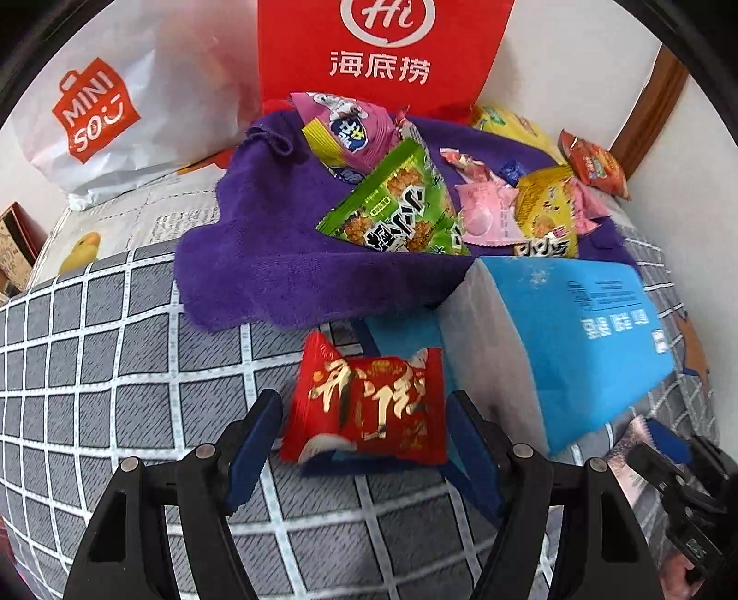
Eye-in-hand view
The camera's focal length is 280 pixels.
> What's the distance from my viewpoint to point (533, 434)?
0.081 m
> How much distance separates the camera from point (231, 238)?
0.120 m
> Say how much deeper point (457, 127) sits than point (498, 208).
0.067 m
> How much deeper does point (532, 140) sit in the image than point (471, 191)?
0.085 m
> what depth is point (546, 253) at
0.164 m
